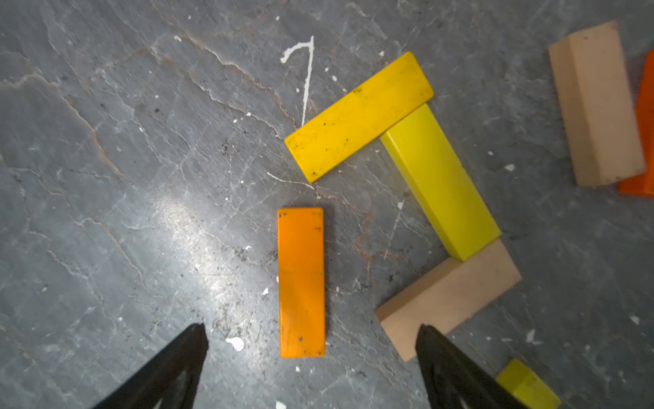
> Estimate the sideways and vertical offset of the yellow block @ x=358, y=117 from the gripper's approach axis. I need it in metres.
0.024 metres to the right; 0.071 metres up
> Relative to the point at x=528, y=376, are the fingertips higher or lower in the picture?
Higher
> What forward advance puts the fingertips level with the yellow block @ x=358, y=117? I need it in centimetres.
7.8 centimetres
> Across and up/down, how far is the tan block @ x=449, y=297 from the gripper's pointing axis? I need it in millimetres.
82 millimetres to the right; 23 millimetres down
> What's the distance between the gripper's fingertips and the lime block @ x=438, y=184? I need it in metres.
0.105 metres
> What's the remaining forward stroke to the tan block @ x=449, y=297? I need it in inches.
1.6 inches
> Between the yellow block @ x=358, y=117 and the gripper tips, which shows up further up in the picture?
The yellow block @ x=358, y=117
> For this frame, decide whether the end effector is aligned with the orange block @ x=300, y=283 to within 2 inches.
Yep
